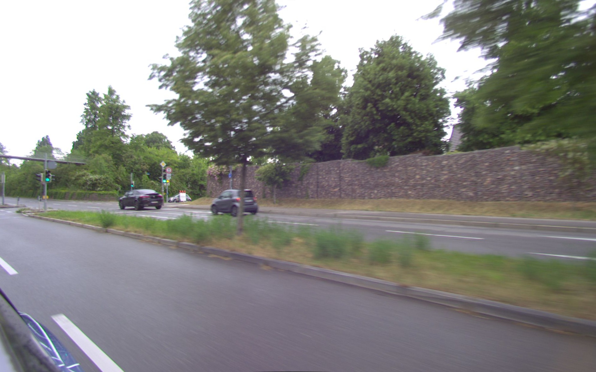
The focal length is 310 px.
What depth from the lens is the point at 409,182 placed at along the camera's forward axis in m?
19.9

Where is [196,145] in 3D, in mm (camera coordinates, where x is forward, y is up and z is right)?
(7689, 944, -2397)

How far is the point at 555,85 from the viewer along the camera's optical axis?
4.90 metres

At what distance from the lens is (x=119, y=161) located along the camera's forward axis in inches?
2187

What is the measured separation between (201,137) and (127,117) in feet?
199

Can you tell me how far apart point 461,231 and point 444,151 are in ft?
41.8

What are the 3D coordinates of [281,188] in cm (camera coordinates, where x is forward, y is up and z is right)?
(2517, -23, -100)

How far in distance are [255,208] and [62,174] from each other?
56422mm

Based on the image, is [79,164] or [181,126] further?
[79,164]

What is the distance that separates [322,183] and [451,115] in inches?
445

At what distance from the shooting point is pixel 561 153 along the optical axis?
15.0 metres

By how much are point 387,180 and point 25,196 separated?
2959 inches

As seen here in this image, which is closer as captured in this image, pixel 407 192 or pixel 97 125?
pixel 407 192

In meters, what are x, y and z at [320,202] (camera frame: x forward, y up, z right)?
(23.60, -1.32, 2.09)

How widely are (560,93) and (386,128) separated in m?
17.9

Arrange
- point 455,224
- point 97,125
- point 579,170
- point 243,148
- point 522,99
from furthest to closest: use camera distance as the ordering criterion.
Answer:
point 97,125 → point 579,170 → point 455,224 → point 243,148 → point 522,99

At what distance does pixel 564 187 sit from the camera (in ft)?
49.2

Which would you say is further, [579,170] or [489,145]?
[489,145]

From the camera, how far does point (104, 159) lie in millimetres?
50406

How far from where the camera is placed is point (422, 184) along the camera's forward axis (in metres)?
19.4

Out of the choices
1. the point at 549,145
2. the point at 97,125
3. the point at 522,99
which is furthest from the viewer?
the point at 97,125

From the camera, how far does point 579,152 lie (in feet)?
47.7

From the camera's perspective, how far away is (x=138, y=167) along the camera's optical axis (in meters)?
54.4
